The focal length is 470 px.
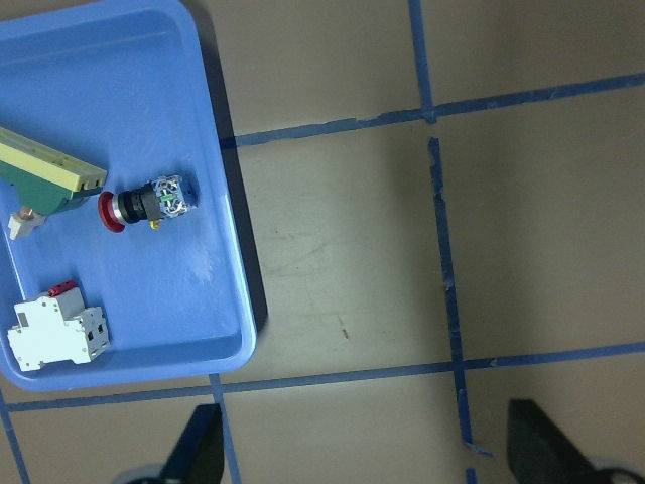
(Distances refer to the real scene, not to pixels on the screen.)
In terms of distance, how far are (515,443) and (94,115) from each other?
1.402 feet

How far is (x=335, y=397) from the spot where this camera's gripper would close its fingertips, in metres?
0.316

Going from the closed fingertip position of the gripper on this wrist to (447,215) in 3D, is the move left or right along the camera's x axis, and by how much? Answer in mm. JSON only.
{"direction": "right", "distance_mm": 97}

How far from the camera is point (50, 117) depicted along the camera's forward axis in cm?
42.7

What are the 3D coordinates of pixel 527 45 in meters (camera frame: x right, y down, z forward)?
(0.166, -0.163, 0.383)

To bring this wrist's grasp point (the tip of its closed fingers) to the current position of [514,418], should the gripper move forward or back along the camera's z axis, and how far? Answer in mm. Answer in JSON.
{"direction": "back", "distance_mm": 20}

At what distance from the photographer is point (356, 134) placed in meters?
0.409

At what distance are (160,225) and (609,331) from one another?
1.397 feet

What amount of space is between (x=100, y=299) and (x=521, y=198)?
0.407 m

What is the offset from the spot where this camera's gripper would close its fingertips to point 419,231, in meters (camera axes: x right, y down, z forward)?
(0.073, -0.069, 0.261)

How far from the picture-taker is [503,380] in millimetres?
444

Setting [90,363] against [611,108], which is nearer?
[611,108]

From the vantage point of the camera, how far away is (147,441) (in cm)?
48.9

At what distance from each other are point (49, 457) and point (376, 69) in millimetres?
521

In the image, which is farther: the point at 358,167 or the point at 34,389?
the point at 34,389

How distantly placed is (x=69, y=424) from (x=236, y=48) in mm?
418

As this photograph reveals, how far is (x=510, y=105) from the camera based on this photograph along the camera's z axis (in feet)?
1.292

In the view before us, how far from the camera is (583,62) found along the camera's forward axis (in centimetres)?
38.3

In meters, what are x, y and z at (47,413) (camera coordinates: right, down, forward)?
(-0.294, 0.180, 0.493)

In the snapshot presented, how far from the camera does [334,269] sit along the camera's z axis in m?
0.436

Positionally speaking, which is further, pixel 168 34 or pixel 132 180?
pixel 132 180

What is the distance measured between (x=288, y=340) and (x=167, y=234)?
0.153 metres

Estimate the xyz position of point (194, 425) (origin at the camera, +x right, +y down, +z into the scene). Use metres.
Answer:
(-0.037, 0.051, 0.130)

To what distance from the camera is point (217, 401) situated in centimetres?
47.4

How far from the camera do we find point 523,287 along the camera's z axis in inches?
16.71
